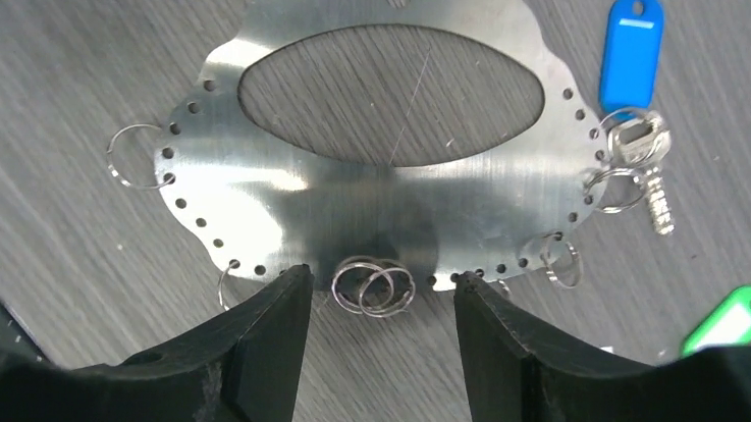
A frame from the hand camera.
To bring the blue tag near <637, 17> to the middle of the view, should the image content be dragged left or right?
Answer: Left
Which is safer from a crop that removes the top part of the photo, the green-tagged key near <733, 324> or the blue tag near <637, 17>?
Answer: The green-tagged key
If this photo were printed and then turned round through a half circle, which side would the blue tag near <637, 17> be on, left or right?
Answer: Left
